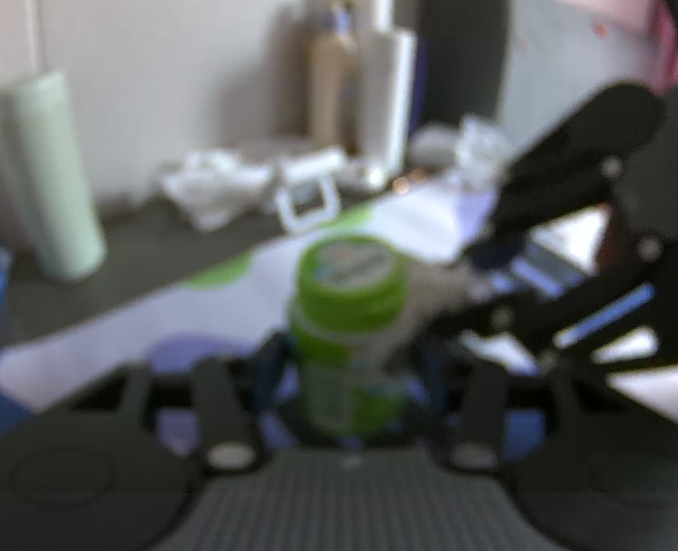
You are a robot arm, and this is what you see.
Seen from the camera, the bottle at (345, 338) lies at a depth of 5 inches.
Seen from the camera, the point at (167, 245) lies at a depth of 13 inches.
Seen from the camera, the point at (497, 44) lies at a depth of 17 inches.
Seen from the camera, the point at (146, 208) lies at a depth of 15 inches.
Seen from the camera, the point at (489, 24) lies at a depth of 16 inches.
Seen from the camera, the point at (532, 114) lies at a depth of 25 inches.
